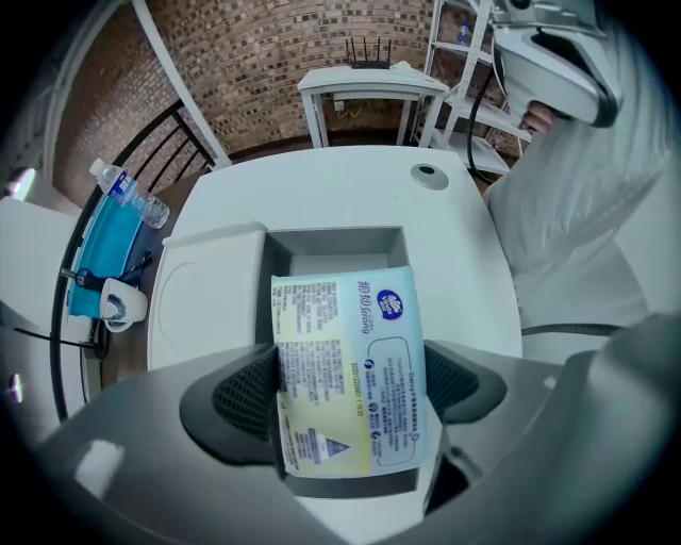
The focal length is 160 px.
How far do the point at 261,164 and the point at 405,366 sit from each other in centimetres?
39.9

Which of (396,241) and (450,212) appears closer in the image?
(396,241)

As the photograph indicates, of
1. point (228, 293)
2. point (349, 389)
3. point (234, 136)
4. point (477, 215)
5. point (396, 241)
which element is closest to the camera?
point (349, 389)

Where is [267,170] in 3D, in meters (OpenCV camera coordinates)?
(-0.148, -0.197, 0.270)

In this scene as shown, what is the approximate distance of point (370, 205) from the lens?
0.223 m

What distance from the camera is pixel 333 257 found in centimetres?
19.0

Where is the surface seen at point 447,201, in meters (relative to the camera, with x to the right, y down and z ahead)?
(0.167, -0.110, 0.219)

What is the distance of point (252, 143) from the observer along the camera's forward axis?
1362mm

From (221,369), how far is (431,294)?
0.198 metres

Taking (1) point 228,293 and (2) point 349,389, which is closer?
(2) point 349,389

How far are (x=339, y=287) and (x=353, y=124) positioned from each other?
1897mm

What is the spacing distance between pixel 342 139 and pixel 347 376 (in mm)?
1960

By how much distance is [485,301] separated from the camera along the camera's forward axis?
0.543 ft

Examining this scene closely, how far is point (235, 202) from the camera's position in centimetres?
24.8

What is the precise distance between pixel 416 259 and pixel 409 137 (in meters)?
1.882

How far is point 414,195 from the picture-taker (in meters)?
0.226

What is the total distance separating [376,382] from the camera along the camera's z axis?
64 mm

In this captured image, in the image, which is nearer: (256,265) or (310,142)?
(256,265)

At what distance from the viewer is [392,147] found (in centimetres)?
27.2

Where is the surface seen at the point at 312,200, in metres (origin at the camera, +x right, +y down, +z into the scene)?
(-0.047, -0.108, 0.233)

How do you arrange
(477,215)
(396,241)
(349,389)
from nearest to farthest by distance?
(349,389) → (396,241) → (477,215)

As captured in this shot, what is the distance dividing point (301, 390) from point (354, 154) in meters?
0.346

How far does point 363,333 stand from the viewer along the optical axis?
0.237ft
